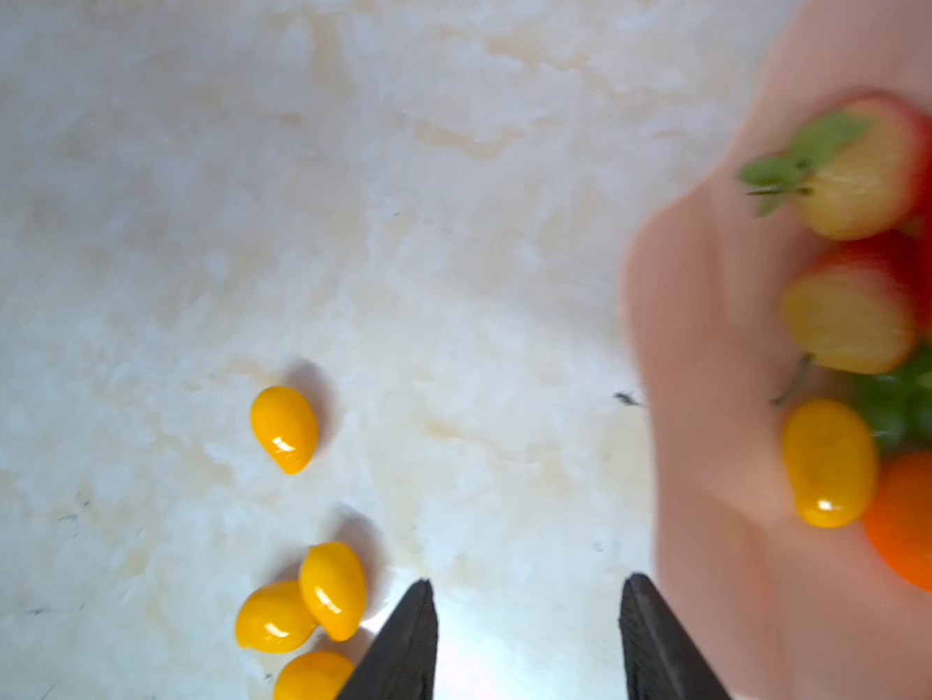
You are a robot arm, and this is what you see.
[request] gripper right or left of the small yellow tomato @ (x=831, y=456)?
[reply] Left
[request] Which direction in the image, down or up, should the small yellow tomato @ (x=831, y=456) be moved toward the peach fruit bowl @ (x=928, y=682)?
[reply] Down
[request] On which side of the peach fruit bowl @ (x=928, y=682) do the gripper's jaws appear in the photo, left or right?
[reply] Left
